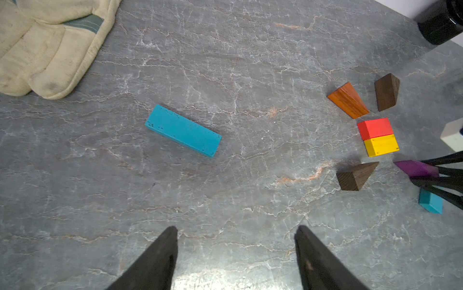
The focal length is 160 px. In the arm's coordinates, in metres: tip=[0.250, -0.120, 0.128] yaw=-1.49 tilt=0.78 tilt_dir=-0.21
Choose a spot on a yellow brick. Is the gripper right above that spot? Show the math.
Yellow brick: pixel (381, 145)
Where the gripper would land: (208, 211)
Gap right in the image ≈ 0.292 m
Gap up in the image ≈ 0.094 m
Image right, in the arm's axes = (cos(yaw), sin(yaw)) = (cos(-1.49), sin(-1.49)) = (0.081, -0.997)
Image up, in the arm's axes = (-sin(yaw), cos(yaw)) = (0.997, 0.081)
Move = gap right × image right + gap up × image up = 0.292 × (0.081, -0.997) + 0.094 × (0.997, 0.081) = (0.117, -0.284) m
Goal = tip + move = (0.250, -0.120) + (0.117, -0.284) = (0.367, -0.404) m
Length of the move = √(0.117² + (-0.284)²) = 0.307 m
Lined up (within 0.02 m)? 0.307 ≥ 0.02, so no
